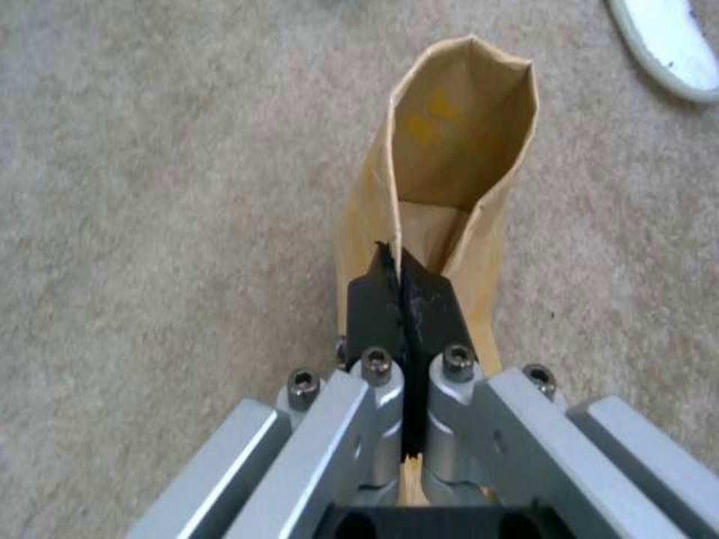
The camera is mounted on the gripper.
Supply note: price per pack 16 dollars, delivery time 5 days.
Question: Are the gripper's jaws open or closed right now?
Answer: Closed, pinching an edge

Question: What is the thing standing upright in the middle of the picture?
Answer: An open brown paper bag

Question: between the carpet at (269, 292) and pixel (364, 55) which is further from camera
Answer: pixel (364, 55)

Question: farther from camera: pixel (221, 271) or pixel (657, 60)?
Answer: pixel (657, 60)

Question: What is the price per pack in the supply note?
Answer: The price per pack is 16 dollars.

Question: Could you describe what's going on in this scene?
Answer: A gripper with silver arms and black fingertips is pinching the near edge of an open brown paper bag. The bag is over a beige-grey carpet, and it has some yellow marks visible inside. Part of a white object with a rounded edge shows in the top right corner.

